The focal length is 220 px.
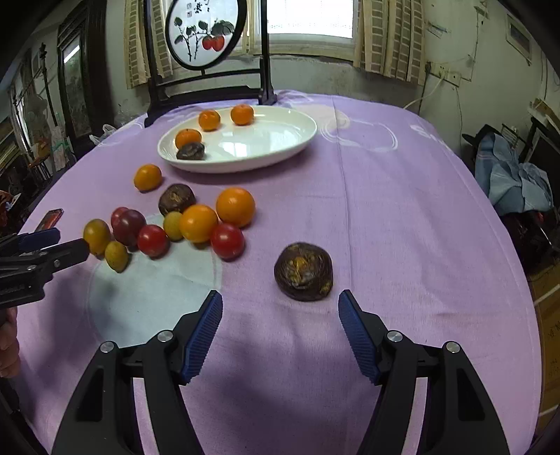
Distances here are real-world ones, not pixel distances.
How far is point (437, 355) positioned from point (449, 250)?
16.7 cm

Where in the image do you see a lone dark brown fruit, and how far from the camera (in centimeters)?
(303, 272), 15.0 centimeters

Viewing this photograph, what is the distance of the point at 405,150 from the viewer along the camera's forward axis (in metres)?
0.312

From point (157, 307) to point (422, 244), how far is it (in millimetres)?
252

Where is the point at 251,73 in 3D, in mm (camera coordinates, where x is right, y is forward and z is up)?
(-71, 405, 399)

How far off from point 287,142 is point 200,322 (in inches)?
11.90

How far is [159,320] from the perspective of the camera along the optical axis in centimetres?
14.4

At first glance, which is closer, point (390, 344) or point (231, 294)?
point (390, 344)

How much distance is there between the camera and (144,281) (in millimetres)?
166

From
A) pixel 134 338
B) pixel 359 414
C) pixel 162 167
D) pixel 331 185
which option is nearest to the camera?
pixel 359 414

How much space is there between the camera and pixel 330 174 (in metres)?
0.266

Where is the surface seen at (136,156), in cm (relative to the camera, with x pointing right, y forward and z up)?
(-28.0, 32.9, 15.9)

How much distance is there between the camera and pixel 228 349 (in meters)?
0.133

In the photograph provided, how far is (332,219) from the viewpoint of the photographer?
0.213 m

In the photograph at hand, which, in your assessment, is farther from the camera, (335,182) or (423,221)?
(335,182)

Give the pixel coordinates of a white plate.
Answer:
[280,147]

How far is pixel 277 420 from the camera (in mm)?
100

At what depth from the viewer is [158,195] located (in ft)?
0.809

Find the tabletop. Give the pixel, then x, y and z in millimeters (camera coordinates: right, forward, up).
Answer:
(385,196), at (125, 234, 51)

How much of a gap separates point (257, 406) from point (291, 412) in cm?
2.2
